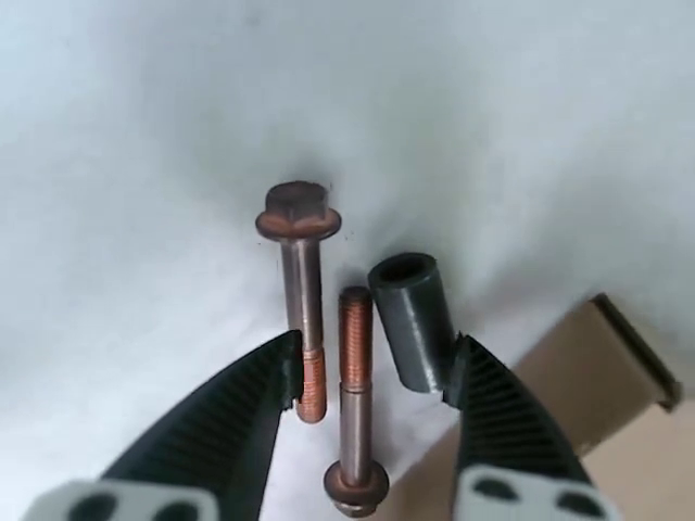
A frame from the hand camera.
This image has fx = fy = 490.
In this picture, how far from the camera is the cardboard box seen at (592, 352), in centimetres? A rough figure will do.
14
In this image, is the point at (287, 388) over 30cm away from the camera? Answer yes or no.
No
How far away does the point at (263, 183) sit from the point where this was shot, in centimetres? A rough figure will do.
12
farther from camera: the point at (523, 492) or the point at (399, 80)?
point at (399, 80)
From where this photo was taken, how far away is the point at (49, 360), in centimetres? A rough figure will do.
16
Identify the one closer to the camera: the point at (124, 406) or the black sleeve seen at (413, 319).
black sleeve seen at (413, 319)
